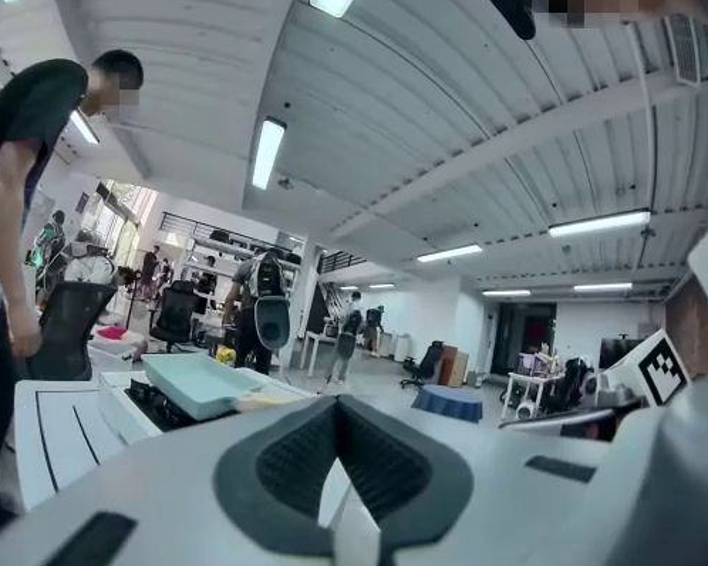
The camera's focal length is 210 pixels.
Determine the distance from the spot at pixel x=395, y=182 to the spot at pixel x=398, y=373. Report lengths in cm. 403.5 cm.
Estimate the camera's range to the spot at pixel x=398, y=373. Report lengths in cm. 475.0 cm.
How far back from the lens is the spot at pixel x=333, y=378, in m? 3.418 m.
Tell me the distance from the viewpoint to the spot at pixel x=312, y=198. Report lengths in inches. 127.6 in.
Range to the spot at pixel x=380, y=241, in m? 4.306 m.
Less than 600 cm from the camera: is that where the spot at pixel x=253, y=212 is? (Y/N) Y.
